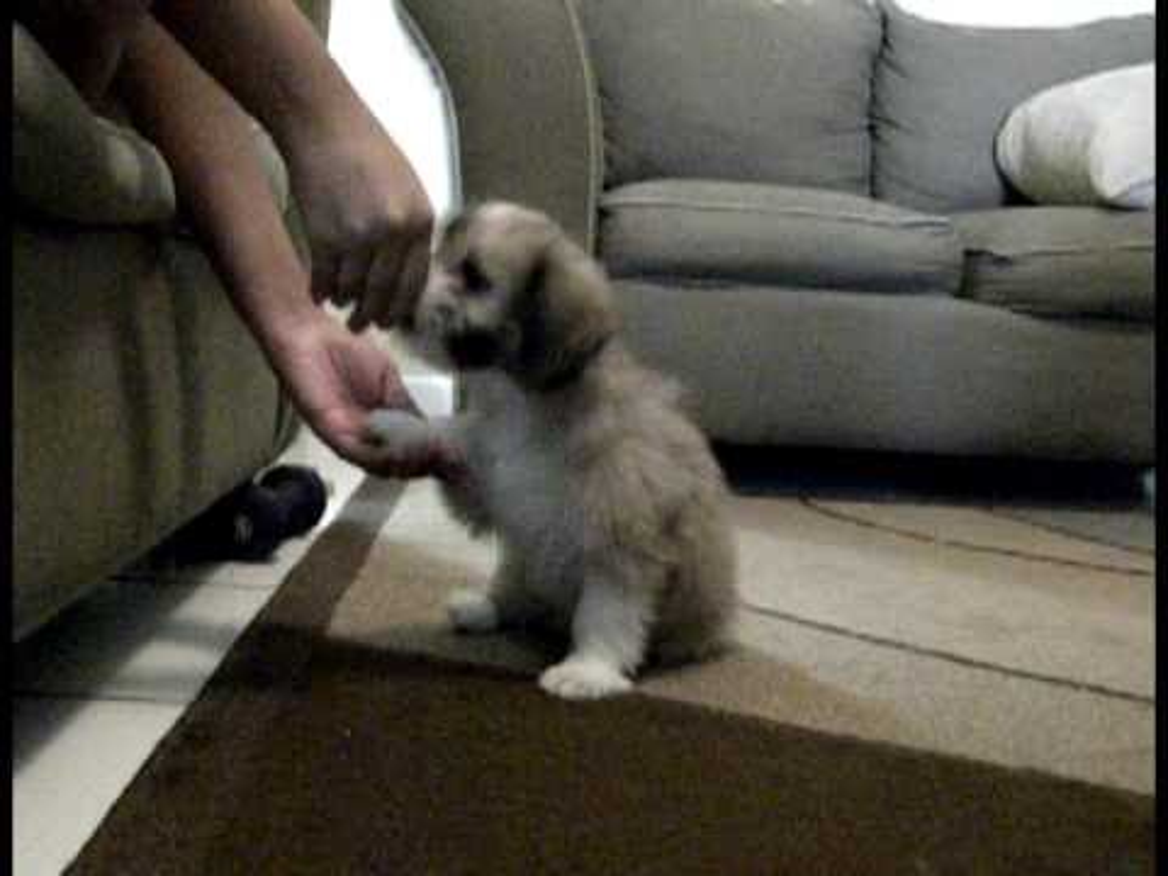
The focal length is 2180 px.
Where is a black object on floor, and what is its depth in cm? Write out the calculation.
Pixel: (254, 519)
Opposite edges: (169, 558), (322, 485)
Apparent size = sqrt((322 - 169)^2 + (558 - 485)^2) = 170 px
Actual size: about 19.0 cm
Depth = focal length * actual size / apparent size = 2180 * 19.0 / 170 = 243.6 cm
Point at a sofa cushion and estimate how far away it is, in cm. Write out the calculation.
Pixel: (775, 237)
Opposite edges: (602, 222), (959, 254)
Apparent size = sqrt((959 - 602)^2 + (254 - 222)^2) = 358 px
Actual size: about 52.9 cm
Depth = focal length * actual size / apparent size = 2180 * 52.9 / 358 = 322.1 cm
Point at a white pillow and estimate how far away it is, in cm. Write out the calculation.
Pixel: (1086, 142)
Opposite edges: (998, 166), (1154, 120)
Apparent size = sqrt((1154 - 998)^2 + (166 - 120)^2) = 163 px
Actual size: about 25.7 cm
Depth = focal length * actual size / apparent size = 2180 * 25.7 / 163 = 343.7 cm
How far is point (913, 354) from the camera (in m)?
3.247
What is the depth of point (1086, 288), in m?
3.198
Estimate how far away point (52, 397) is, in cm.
174.3
